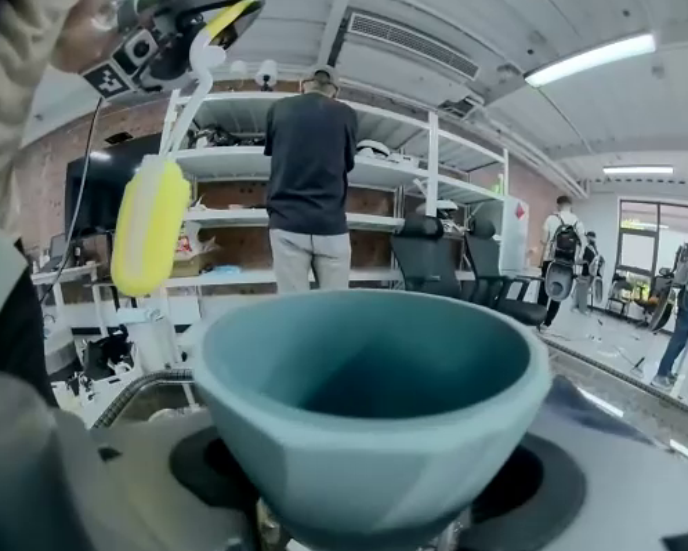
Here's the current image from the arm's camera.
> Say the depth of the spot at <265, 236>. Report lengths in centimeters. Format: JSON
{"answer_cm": 197.3}
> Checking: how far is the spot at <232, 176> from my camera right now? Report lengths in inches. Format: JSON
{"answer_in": 69.0}
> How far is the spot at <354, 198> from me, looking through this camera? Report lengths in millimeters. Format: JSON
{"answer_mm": 2116}
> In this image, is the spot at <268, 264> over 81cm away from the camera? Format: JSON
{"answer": true}
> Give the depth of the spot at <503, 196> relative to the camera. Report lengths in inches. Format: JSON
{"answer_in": 69.9}
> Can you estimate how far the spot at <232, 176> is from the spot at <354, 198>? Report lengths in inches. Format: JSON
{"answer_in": 46.2}
